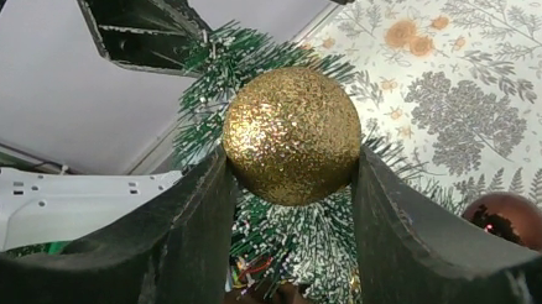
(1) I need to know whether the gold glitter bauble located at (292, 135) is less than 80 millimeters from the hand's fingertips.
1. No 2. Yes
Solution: 2
